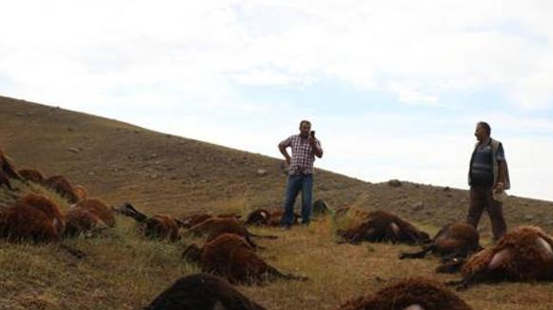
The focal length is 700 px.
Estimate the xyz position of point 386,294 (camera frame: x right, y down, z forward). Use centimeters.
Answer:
(75, 95, 474)

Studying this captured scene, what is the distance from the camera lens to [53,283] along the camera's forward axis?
5.14 meters

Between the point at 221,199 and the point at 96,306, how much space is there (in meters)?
14.5

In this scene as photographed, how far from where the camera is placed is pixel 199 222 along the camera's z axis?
1113 centimetres

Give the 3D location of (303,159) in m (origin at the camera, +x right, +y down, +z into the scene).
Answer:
(0.47, 0.08, 12.28)

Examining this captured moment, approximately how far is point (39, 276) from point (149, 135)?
2453 centimetres

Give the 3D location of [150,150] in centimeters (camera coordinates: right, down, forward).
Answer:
(-476, -18, 2662)

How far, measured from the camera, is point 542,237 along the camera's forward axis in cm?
745

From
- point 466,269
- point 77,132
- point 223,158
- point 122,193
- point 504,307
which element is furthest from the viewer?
point 77,132

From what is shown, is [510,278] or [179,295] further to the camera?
[510,278]

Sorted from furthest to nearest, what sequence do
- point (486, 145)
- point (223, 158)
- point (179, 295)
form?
1. point (223, 158)
2. point (486, 145)
3. point (179, 295)

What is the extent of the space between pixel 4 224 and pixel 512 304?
4801 millimetres

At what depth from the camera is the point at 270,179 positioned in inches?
884

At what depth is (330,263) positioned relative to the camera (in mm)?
8889

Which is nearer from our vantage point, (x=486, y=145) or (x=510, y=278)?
(x=510, y=278)

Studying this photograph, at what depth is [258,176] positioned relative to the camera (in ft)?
75.4

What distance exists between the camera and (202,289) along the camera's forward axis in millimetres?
4401

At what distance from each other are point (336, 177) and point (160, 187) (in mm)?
5980

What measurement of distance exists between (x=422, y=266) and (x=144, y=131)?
24.6 meters

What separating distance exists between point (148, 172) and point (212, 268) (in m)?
17.0

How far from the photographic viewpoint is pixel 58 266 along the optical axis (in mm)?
5735

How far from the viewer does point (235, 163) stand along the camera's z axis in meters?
24.7

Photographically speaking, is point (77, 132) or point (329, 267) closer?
point (329, 267)
